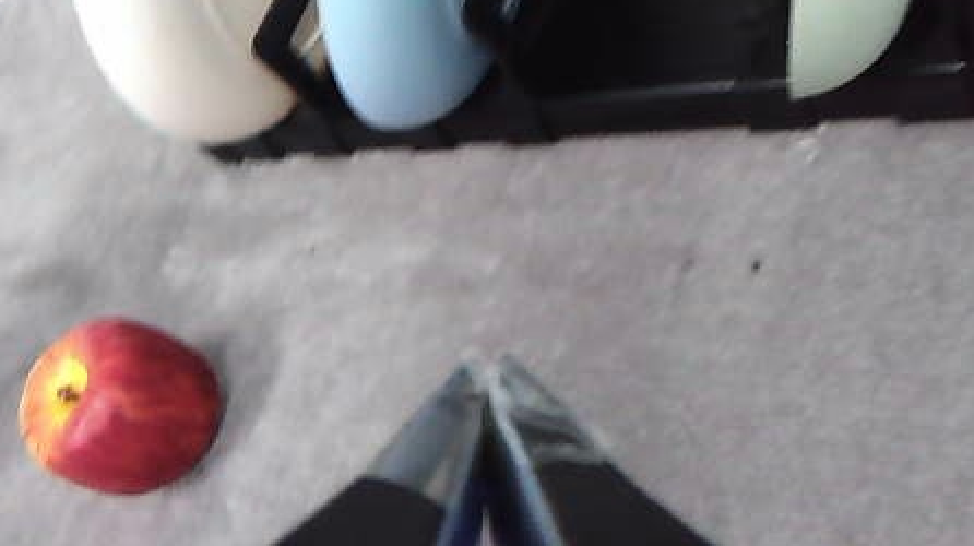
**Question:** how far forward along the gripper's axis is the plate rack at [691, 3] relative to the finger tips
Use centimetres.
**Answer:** 29.3

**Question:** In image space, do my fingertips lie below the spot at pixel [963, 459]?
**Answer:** no

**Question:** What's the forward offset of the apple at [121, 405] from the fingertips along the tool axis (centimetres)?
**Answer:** 21.8

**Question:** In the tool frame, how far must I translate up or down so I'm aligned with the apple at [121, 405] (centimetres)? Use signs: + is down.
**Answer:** +14.5

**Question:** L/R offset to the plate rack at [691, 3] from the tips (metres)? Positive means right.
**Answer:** +0.084

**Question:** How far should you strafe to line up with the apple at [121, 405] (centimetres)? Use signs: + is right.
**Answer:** -14.4

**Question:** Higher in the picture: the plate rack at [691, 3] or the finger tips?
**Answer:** the plate rack at [691, 3]

